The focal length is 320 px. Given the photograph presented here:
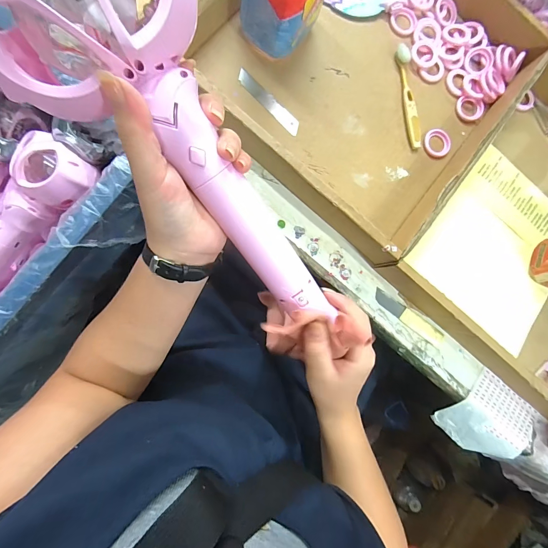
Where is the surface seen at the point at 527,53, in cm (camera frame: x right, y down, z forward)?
(34.1, -29.8, 42.4)

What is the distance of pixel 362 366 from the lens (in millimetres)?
288

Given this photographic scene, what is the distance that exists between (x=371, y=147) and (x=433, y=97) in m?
0.12

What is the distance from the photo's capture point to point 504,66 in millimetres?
431

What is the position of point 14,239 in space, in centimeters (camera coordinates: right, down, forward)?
(-31.2, -4.2, 37.9)

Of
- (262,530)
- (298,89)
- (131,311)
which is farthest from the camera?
(298,89)

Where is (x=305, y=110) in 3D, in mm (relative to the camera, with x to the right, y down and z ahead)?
(39, -207, 399)

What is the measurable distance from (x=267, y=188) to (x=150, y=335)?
8.63 inches

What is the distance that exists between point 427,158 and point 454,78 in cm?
12.3

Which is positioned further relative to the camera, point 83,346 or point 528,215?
point 528,215

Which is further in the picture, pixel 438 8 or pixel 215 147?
pixel 438 8

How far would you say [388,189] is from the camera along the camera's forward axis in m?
0.41

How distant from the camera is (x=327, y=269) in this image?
0.40m

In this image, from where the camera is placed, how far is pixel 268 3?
1.070 feet

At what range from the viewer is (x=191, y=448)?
226 millimetres

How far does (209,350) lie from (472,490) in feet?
2.44

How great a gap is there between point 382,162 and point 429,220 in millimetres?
104

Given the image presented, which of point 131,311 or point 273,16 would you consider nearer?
point 131,311

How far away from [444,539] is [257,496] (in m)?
0.74

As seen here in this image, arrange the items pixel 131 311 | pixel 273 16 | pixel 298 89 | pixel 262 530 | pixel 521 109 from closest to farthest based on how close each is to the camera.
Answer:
1. pixel 262 530
2. pixel 131 311
3. pixel 273 16
4. pixel 298 89
5. pixel 521 109

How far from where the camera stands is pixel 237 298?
0.49m

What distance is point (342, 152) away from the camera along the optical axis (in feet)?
1.33

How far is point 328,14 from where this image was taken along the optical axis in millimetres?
410
